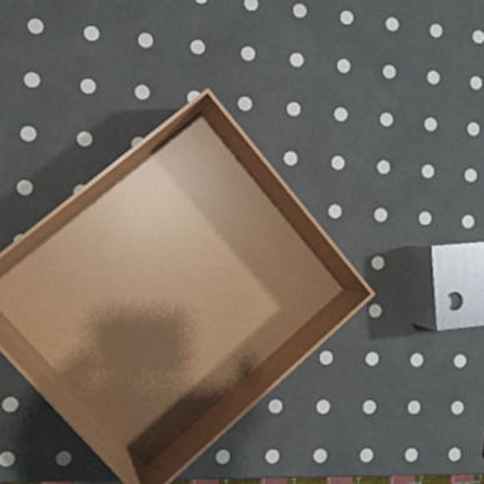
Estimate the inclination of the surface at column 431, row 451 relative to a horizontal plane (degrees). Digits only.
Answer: 0
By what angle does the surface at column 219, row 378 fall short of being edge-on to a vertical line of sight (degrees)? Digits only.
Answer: 90
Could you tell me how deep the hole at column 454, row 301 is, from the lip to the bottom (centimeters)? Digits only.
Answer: 0.8
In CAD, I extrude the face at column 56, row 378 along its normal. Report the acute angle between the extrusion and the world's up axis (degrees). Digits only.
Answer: 89
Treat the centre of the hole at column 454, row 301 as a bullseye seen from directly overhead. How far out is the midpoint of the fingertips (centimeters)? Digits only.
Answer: 24.2
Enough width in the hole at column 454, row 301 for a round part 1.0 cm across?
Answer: Yes
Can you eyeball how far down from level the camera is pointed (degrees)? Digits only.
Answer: 81
